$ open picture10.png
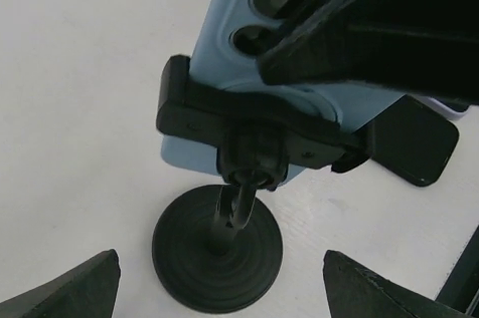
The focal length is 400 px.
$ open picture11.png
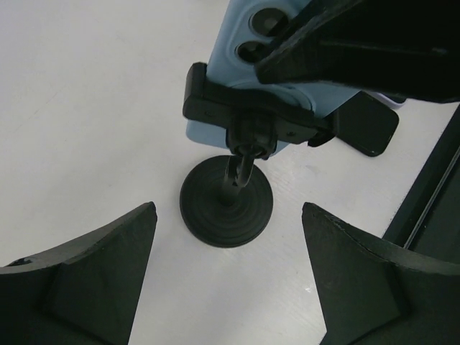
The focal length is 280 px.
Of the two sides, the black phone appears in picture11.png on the right.
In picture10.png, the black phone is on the right.
